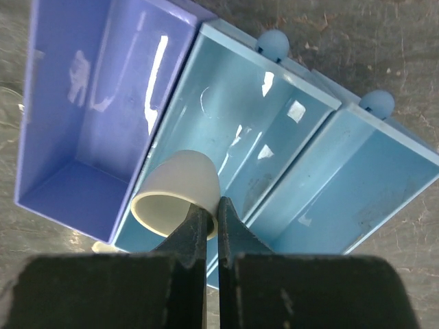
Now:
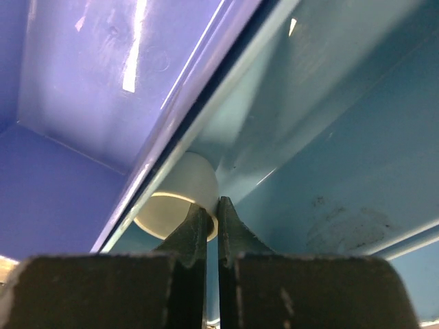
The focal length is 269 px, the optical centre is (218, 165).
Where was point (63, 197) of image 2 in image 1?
[102, 200]
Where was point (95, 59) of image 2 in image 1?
[122, 116]
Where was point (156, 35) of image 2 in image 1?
[154, 99]
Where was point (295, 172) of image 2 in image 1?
[243, 170]
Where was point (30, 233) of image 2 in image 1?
[84, 217]
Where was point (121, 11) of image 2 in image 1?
[135, 90]
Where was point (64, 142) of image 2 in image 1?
[102, 169]
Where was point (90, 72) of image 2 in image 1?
[118, 123]
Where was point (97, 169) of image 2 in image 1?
[122, 185]
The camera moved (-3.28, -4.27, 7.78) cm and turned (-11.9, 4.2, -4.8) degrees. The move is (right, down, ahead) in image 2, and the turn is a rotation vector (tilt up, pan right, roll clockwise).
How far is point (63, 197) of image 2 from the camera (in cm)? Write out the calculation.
Same point in image 1: (102, 200)
Lens distortion: small
With the camera's turn undone = (102, 200) rotated by (11.9, -4.2, 4.8) degrees = (78, 133)
Parallax in y = 133 - 197 = -64 px
Pixels from centre = 133 - 165 = -32 px
Depth = (focal length × move down - pixels from centre × move ahead) / parallax = (269 × (-4.27) - (-32) × 7.78) / (-64) = (-1148.63 - (-248.96)) / (-64) = -899.67 / (-64) = 14.1 cm
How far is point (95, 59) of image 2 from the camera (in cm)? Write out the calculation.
Same point in image 1: (122, 116)
Lens distortion: small
With the camera's turn undone = (122, 116) rotated by (11.9, -4.2, 4.8) degrees = (99, 43)
Parallax in y = 43 - 59 = -16 px
Pixels from centre = 43 - 165 = -122 px
Depth = (focal length × move down - pixels from centre × move ahead) / parallax = (269 × (-4.27) - (-122) × 7.78) / (-16) = (-1148.63 - (-949.16)) / (-16) = -199.47 / (-16) = 12.5 cm
